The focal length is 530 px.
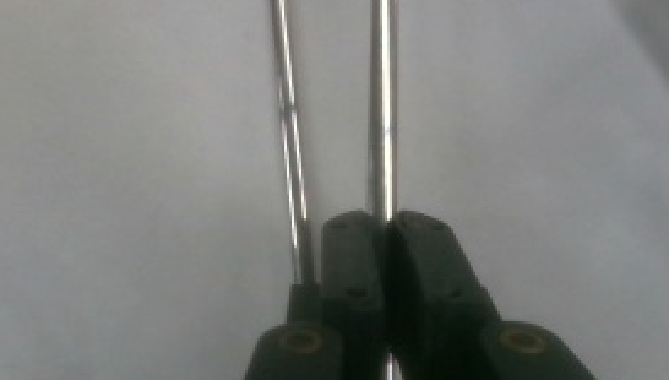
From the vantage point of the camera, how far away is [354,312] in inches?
2.78

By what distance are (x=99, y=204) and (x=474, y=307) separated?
10.6 cm

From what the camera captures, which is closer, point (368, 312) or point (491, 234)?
point (368, 312)

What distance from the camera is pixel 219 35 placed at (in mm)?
141

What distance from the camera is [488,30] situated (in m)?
0.142

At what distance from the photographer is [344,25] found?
0.464 feet

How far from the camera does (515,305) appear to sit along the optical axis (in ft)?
0.460

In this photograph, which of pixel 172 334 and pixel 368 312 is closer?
pixel 368 312

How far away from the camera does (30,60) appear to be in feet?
0.458

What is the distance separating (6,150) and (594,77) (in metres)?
0.156

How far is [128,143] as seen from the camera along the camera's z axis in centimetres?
14.0

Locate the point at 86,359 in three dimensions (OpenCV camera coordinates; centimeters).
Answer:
(-6.5, 4.5, 13.8)

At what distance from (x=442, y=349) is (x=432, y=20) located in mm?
98

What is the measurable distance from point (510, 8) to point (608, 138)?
4.3 centimetres

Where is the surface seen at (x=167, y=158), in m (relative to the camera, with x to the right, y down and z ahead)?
(-0.043, -0.008, 0.140)

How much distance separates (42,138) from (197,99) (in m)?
0.041

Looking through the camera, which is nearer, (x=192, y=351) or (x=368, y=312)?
(x=368, y=312)

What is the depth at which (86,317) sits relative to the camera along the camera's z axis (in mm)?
138

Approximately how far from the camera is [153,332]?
0.138 m

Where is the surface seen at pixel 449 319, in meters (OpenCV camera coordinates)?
(0.015, 0.017, 0.069)

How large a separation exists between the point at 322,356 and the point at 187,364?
89 millimetres
